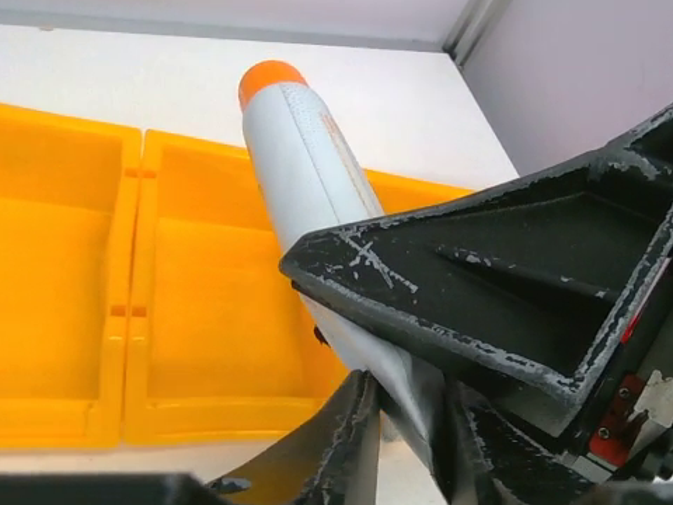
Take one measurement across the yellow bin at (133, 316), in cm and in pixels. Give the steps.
True span ≈ 18.1 cm
Edges: (154, 132), (154, 443)
Apparent span = 443 − 132 = 311 px
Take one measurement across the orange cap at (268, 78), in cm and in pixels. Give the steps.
True span ≈ 2.2 cm
Edges: (239, 90), (295, 69)
Apparent span = √((295 − 239)² + (90 − 69)²) = 60 px
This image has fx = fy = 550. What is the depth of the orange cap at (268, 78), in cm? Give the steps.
Depth = focal length × true span ÷ apparent span = 550 × 2.2 ÷ 60 = 20.2 cm
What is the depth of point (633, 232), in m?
0.126
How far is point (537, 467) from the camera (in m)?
0.080
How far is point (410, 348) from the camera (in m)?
0.122
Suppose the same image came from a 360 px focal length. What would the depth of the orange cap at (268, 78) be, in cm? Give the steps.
Depth = focal length × true span ÷ apparent span = 360 × 2.2 ÷ 60 = 13.2 cm
